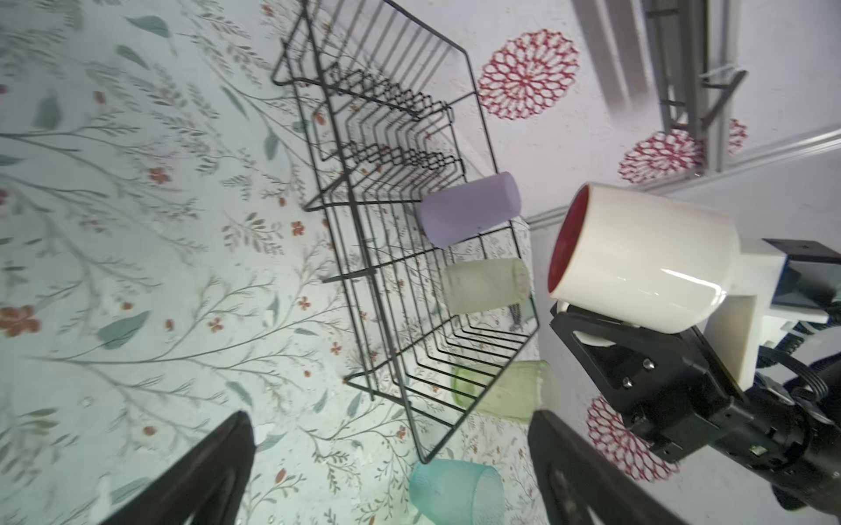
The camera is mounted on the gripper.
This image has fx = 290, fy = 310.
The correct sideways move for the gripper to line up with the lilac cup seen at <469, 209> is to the right.
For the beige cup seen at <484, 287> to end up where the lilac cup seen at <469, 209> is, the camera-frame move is 2.4 centimetres to the left, 10.5 centimetres up and 0.7 centimetres back.
